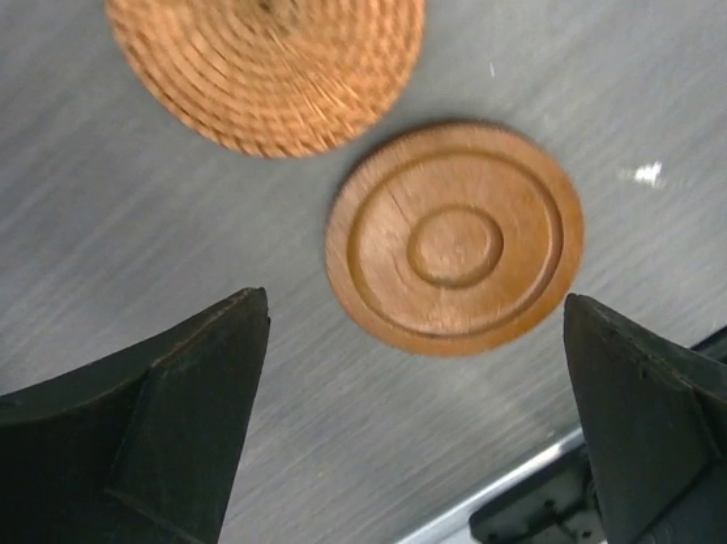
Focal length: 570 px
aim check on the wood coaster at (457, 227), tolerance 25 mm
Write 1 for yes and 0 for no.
0
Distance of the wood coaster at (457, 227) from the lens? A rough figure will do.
Approximately 237 mm.
